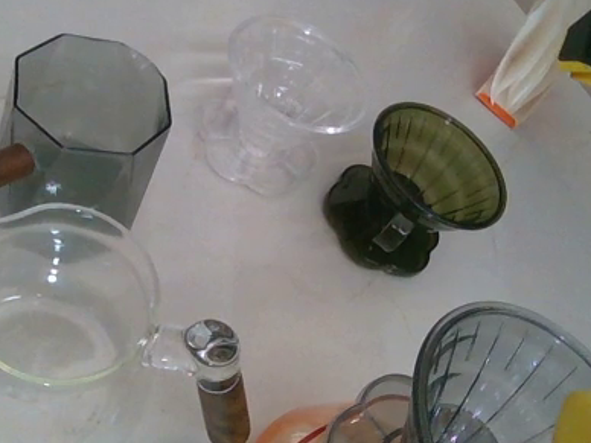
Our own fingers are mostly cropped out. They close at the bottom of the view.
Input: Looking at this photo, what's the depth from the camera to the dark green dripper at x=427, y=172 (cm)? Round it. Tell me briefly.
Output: 45 centimetres from the camera.
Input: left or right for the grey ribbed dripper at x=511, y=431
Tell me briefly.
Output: Right, no doubt.
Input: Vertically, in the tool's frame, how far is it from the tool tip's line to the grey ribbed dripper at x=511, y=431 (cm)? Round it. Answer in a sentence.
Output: Offset is 12 centimetres down.
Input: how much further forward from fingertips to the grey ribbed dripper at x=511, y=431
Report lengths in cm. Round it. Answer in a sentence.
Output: That'd be 11 centimetres.
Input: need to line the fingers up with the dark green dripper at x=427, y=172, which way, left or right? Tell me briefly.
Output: My answer: right.
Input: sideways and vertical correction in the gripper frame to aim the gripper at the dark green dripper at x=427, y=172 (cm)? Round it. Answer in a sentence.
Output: Move 13 centimetres right and 10 centimetres down.
